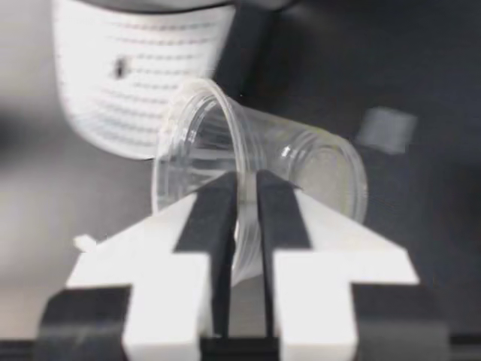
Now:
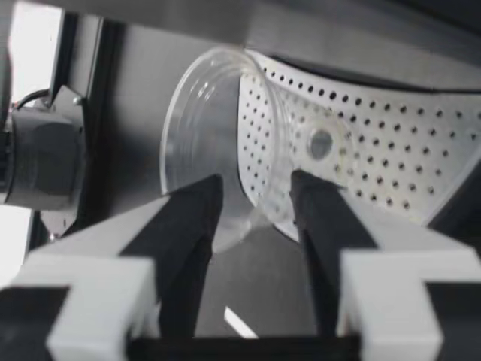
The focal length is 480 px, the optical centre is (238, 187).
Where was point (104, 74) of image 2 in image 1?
out of view
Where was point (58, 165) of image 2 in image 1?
out of view
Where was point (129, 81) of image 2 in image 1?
out of view
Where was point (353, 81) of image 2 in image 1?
[136, 11]
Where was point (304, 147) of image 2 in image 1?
[108, 72]
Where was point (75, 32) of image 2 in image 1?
out of view
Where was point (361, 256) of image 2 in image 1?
on the gripper
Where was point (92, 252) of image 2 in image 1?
on the gripper
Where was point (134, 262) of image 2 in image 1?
on the gripper
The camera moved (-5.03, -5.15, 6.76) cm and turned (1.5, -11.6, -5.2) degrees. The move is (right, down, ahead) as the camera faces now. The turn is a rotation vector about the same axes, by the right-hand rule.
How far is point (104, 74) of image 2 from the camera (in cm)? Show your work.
Same point in image 1: out of view, so can't triangulate
Depth ≈ 57.8 cm
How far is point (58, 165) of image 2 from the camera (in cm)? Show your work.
Same point in image 1: out of view, so can't triangulate
Depth ≈ 57.7 cm
